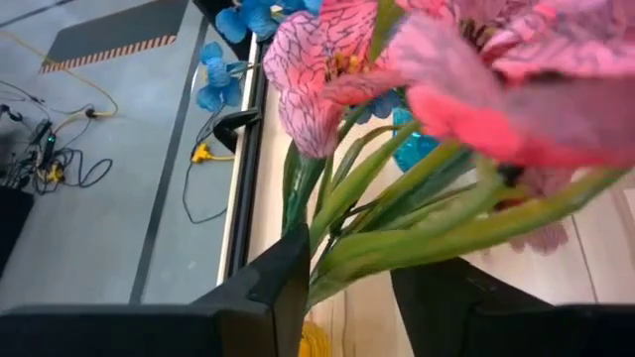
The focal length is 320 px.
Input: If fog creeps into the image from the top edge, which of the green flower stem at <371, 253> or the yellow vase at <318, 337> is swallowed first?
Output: the green flower stem
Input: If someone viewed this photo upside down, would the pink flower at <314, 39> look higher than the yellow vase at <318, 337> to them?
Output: no
